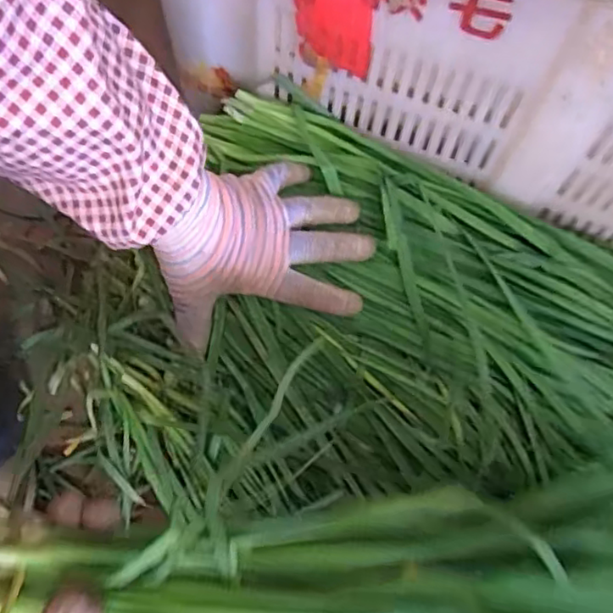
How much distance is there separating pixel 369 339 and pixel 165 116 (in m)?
0.215

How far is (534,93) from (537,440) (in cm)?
23.7

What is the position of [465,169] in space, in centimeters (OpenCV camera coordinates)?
(12.0, -10.3, 50.9)

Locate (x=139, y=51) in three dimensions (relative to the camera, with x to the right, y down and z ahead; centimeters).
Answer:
(-9.3, -13.9, 35.1)

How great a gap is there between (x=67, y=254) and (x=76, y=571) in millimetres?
435

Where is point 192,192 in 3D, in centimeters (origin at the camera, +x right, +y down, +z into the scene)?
(-6.8, -6.5, 36.9)

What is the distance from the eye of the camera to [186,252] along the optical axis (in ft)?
1.323

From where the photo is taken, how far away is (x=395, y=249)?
0.476 metres

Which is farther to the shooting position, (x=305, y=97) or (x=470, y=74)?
(x=305, y=97)

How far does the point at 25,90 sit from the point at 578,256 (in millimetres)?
400

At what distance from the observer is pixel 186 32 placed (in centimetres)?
49.5

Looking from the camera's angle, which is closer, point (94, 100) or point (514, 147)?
point (94, 100)

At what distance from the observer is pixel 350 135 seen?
1.651ft

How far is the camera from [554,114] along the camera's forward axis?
43.4 centimetres

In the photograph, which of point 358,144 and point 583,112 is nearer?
point 583,112

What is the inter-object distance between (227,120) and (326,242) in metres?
0.137

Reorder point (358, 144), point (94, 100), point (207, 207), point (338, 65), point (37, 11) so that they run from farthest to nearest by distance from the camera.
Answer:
1. point (358, 144)
2. point (338, 65)
3. point (207, 207)
4. point (94, 100)
5. point (37, 11)

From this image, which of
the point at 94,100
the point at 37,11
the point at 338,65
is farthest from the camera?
the point at 338,65

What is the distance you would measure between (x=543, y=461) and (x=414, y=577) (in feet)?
0.686

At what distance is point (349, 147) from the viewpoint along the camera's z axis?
50.1 centimetres

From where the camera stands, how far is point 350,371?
45.1 cm

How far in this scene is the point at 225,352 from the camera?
473mm

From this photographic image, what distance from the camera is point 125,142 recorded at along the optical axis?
32.3cm
